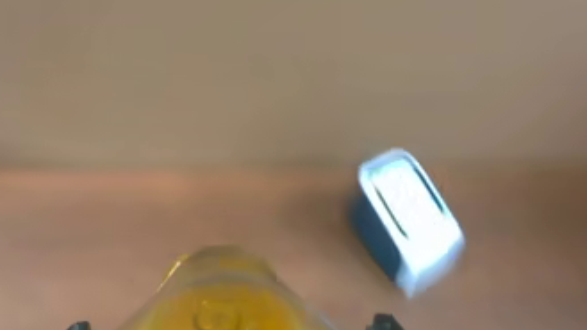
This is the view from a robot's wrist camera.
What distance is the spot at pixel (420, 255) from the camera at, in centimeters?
About 61.7 cm
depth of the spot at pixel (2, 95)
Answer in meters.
About 0.551 m
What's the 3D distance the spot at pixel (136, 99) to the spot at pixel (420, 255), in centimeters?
About 33.8 cm
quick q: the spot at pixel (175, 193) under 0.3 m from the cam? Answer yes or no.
No
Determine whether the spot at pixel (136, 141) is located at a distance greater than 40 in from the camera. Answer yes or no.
No
